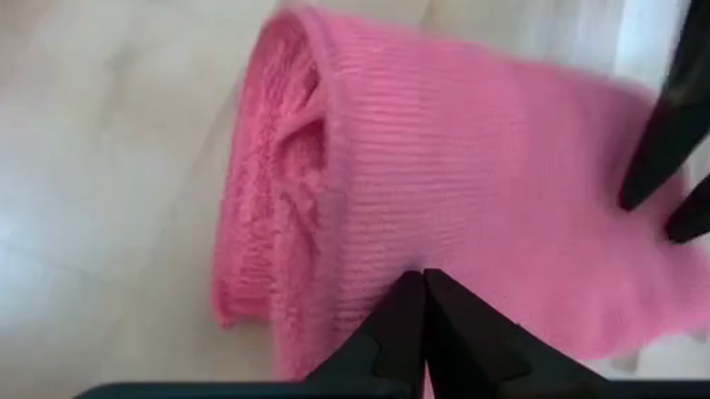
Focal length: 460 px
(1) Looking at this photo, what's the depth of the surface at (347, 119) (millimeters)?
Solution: 99 mm.
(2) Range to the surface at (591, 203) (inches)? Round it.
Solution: 5 in.
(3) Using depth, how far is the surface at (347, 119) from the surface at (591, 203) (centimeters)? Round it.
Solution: 8 cm.
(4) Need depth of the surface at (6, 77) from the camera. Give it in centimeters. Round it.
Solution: 11 cm.
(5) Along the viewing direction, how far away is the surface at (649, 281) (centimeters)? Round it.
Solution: 14 cm.
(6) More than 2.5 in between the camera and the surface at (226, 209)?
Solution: Yes.
